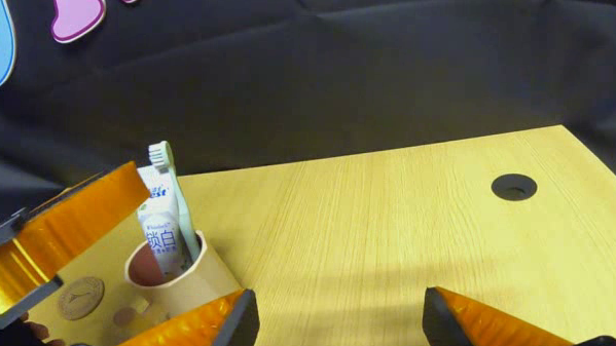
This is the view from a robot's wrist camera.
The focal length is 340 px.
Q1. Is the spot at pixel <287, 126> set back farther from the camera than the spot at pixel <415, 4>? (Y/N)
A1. Y

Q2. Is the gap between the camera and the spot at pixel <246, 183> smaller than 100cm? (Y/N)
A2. Y

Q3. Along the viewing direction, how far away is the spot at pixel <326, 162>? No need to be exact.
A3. 48cm

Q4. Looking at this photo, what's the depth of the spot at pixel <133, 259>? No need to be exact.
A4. 24cm

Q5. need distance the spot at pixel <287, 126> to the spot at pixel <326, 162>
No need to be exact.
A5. 8cm

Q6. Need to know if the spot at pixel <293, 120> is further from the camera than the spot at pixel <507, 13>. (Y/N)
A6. Y

